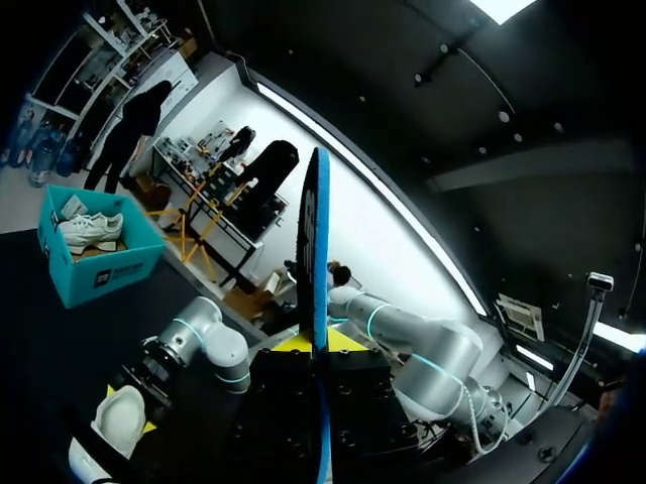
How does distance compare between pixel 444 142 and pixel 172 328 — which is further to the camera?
pixel 444 142

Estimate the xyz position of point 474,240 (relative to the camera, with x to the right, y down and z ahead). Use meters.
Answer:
(2.744, -0.120, 3.103)

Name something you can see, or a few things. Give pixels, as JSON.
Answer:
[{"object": "dark desk", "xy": [50, 344]}]

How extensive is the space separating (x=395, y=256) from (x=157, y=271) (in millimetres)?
3326

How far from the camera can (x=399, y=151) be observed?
285.8 centimetres

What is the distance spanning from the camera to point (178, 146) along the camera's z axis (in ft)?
8.353

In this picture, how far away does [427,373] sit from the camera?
0.895ft

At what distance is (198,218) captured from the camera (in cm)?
294.7

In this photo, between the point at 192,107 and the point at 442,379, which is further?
the point at 192,107

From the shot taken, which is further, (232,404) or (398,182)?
(398,182)

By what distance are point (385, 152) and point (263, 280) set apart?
2616 mm

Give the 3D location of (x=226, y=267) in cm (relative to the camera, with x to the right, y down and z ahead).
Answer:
(-146.5, 31.8, 306.3)

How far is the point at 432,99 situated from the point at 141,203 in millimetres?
4123

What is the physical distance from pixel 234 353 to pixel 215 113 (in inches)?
151.49

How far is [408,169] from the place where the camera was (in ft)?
9.570

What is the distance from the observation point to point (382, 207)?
3.321m

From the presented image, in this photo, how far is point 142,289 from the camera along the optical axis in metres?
0.511

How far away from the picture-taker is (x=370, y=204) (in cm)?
329.0
